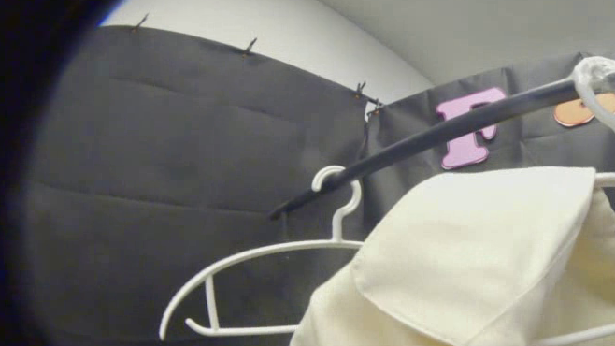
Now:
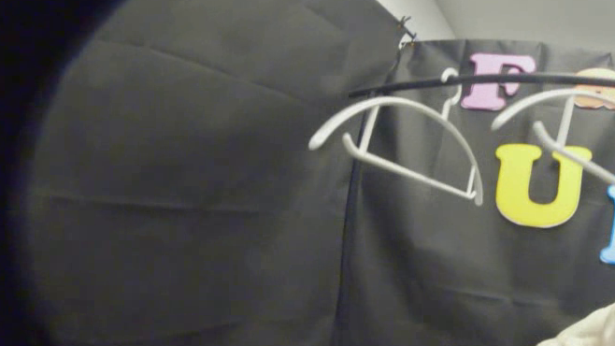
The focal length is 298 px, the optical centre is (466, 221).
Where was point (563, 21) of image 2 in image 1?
[526, 36]
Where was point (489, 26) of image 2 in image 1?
[461, 64]
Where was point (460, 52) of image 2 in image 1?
[425, 107]
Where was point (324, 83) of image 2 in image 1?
[291, 184]
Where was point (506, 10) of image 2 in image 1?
[467, 44]
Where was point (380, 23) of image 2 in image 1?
[334, 100]
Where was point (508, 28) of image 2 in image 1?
[481, 60]
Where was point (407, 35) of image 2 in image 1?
[369, 103]
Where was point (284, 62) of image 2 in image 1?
[240, 175]
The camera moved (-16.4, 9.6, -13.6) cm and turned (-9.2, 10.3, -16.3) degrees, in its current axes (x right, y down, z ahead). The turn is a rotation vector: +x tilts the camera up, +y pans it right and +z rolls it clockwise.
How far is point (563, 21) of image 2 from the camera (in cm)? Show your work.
Same point in image 1: (526, 36)
Lens distortion: too large to triangulate
Estimated depth ≈ 184.8 cm
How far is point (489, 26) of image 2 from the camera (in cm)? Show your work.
Same point in image 1: (461, 64)
Lens distortion: too large to triangulate
Estimated depth ≈ 225.8 cm
